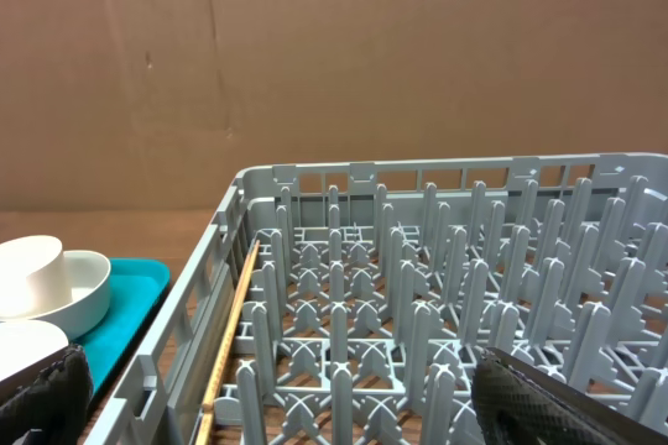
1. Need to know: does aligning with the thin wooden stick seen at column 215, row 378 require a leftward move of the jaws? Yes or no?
Yes.
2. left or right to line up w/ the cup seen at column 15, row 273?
left
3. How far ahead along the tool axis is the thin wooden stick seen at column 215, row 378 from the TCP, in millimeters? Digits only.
140
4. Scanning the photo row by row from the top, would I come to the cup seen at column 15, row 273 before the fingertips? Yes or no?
Yes.
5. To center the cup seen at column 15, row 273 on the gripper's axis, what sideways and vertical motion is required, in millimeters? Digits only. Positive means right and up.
[-223, -108]
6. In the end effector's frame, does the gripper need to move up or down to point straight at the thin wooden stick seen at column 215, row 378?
down
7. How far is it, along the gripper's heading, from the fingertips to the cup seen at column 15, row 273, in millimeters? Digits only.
212
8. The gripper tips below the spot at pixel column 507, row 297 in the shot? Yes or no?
Yes.
